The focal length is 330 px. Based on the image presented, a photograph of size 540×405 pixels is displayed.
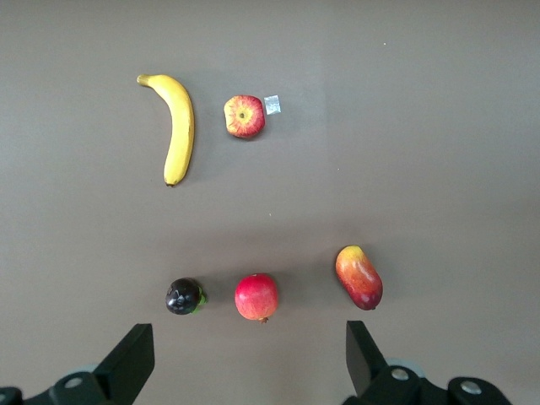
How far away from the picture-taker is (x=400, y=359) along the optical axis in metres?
0.638

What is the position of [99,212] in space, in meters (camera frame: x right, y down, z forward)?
(-0.314, 0.011, 0.591)

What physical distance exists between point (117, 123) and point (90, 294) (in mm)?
324

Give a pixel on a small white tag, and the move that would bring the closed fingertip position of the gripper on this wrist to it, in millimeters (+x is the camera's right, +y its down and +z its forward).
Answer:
(272, 105), offset (9, -236, 401)

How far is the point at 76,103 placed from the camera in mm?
562

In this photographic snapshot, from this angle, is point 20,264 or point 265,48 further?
point 20,264

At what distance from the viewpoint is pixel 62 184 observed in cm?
58.3

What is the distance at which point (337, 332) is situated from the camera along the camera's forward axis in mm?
629

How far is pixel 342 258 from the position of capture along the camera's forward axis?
574 mm

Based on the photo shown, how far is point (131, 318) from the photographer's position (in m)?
0.622

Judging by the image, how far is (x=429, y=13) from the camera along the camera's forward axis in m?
0.544

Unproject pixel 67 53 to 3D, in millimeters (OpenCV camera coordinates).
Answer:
(-348, -259, 549)

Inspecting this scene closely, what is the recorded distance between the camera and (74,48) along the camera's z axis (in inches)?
21.58

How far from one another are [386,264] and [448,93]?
12.67 inches

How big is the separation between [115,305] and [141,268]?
9.2 cm

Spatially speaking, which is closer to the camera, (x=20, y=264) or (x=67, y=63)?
(x=67, y=63)

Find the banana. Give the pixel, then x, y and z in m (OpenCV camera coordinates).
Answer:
[177, 126], at (-0.157, -0.131, 0.540)

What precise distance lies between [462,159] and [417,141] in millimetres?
89

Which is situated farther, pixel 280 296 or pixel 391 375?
pixel 280 296

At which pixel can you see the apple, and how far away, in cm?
[245,116], 51.0 cm
